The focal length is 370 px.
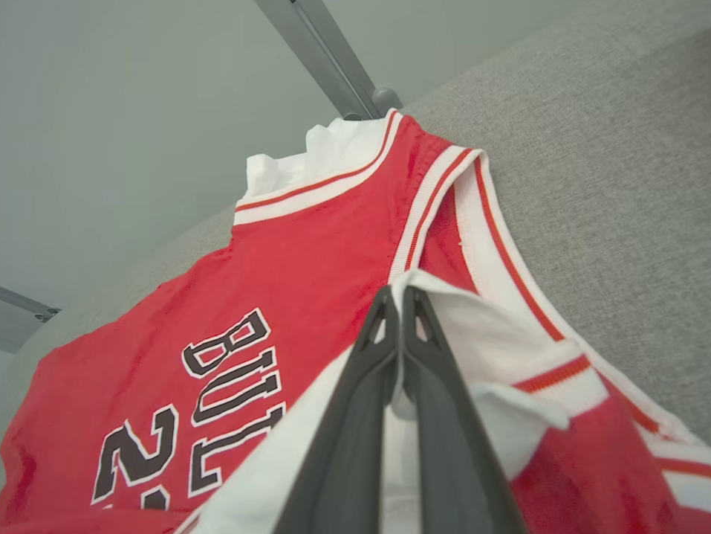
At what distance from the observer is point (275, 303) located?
0.213 metres

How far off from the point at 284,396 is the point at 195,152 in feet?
1.807

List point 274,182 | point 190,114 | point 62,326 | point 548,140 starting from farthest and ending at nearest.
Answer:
1. point 190,114
2. point 62,326
3. point 274,182
4. point 548,140

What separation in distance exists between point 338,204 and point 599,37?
179mm

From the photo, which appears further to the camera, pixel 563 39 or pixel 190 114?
pixel 190 114

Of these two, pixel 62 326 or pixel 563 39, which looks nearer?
pixel 563 39

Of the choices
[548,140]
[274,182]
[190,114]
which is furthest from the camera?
[190,114]

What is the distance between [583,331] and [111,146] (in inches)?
27.36

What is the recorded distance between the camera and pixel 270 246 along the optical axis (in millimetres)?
248

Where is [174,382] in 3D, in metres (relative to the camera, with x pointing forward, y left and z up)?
(0.228, 0.109, -0.070)

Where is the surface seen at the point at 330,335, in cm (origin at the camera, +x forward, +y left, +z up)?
(17.4, 1.1, -3.3)

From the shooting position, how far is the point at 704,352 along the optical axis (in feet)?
0.326

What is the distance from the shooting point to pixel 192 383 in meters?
0.218

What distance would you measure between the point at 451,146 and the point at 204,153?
53.2 cm

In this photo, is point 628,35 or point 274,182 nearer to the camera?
point 628,35

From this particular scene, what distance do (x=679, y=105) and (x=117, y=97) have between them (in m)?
0.639

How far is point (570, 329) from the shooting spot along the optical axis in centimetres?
12.1

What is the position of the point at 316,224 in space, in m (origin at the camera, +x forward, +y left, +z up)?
(0.232, 0.024, 0.026)

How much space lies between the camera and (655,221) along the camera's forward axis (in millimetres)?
125

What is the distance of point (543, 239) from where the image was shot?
0.478 ft

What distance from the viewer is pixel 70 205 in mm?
681

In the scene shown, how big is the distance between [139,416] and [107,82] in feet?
1.620

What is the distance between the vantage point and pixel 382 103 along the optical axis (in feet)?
1.825
